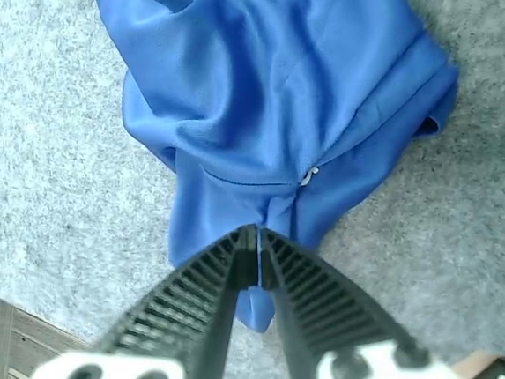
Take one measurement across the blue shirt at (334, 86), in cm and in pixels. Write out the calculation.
Actual span ≈ 16.7 cm
Edges: (122, 114), (457, 71)
Span in pixels = √((457 - 122)² + (114 - 71)²) = 338 px
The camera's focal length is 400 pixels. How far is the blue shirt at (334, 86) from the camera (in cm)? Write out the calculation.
Distance = focal length · actual span / span in pixels = 400 · 16.7 / 338 = 19.8 cm
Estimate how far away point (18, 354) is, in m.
1.183
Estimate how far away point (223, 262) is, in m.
0.111
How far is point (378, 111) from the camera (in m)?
0.176
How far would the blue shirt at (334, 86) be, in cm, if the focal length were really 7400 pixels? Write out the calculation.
Distance = focal length · actual span / span in pixels = 7400 · 16.7 / 338 = 365.6 cm
